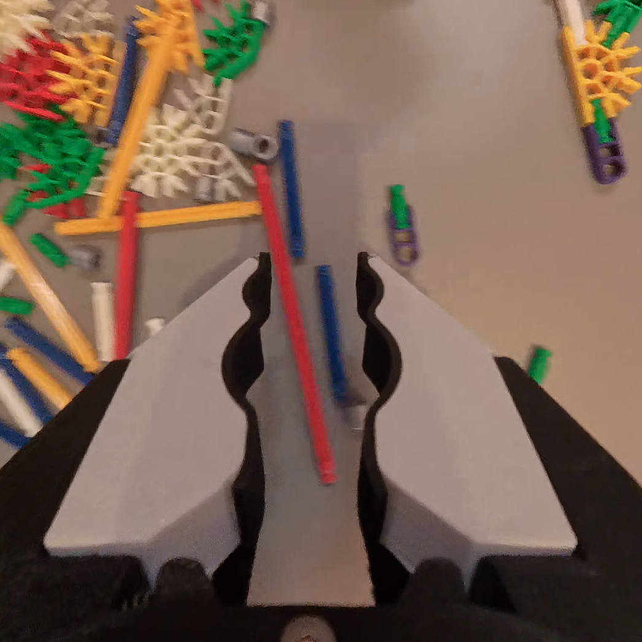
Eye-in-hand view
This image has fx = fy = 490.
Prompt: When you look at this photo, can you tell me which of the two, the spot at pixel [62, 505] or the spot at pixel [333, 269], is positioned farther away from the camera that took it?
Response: the spot at pixel [333, 269]

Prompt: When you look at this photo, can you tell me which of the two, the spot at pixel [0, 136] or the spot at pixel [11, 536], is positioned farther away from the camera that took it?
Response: the spot at pixel [0, 136]

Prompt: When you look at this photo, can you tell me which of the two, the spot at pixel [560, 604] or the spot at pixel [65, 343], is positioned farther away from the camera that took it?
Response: the spot at pixel [65, 343]

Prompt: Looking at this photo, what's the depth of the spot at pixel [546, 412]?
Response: 8.3 centimetres

